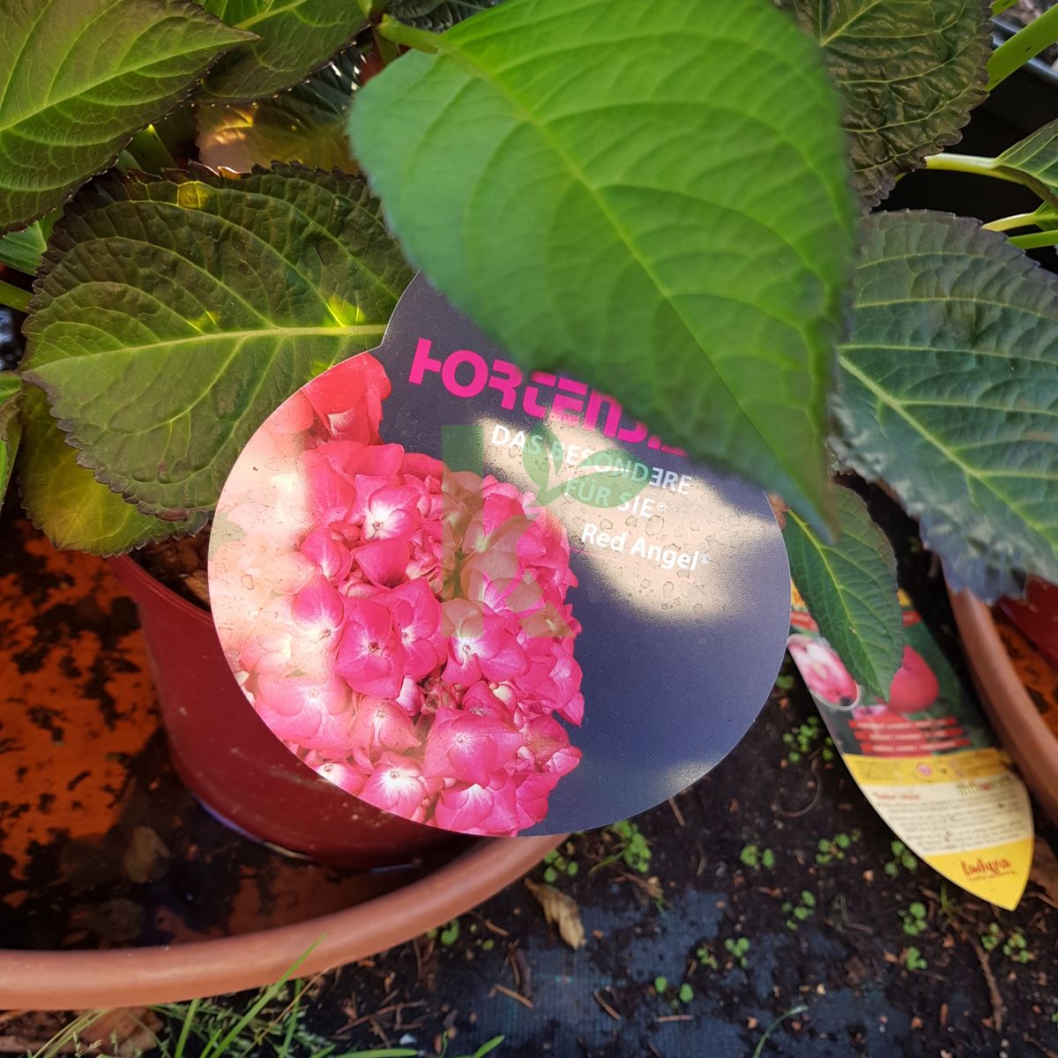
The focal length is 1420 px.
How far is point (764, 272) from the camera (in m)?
0.195
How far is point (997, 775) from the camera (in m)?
0.503
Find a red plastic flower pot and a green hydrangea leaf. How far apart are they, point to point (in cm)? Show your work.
Red plastic flower pot: pixel (253, 748), depth ≈ 35.8 cm
Green hydrangea leaf: pixel (201, 318), depth ≈ 28.6 cm
Difference across the image ≈ 9.8 cm
Depth difference = 35.8 - 28.6 = 7.2 cm
Total distance = √(difference across the image² + depth difference²) = √(9.8² + 7.2²) = 12.2 cm
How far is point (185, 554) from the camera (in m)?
0.347
